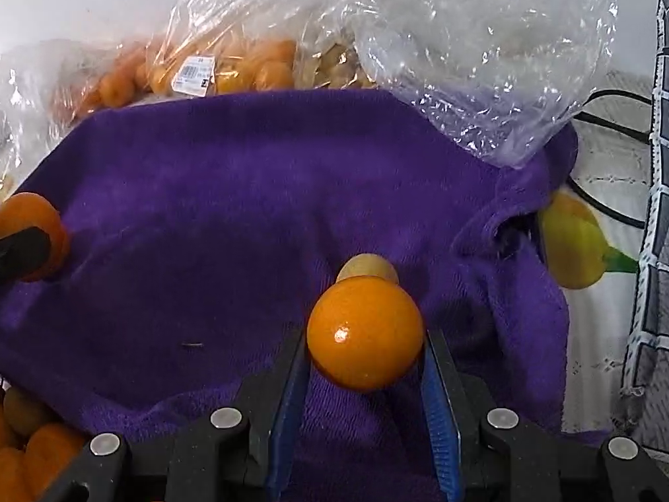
With x increasing rightward, is the step dx from the image centre to the purple towel at column 211, row 219 positive? Answer: no
If the robot kept only the right half of the image, would the part of the purple towel at column 211, row 219 still be visible? Answer: no
